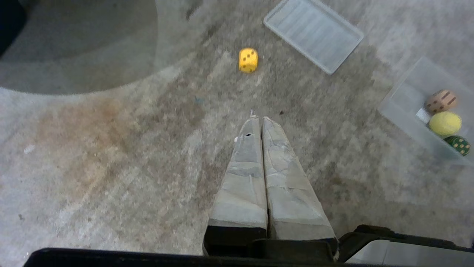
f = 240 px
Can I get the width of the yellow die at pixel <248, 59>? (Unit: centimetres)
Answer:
I'd put it at 5.3 cm.
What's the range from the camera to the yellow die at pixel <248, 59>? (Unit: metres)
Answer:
Looks like 0.648 m.
